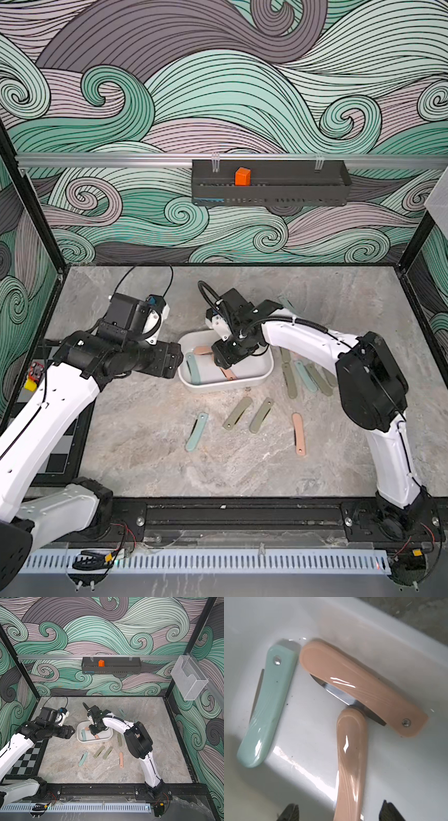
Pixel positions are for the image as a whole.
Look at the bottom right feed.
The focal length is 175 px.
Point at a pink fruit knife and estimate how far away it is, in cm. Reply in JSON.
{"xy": [351, 772], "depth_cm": 13.2}
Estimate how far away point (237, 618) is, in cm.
11.3
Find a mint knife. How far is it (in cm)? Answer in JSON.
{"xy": [266, 710], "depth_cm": 13.7}
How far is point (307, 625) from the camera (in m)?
0.115
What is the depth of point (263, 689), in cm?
13.5
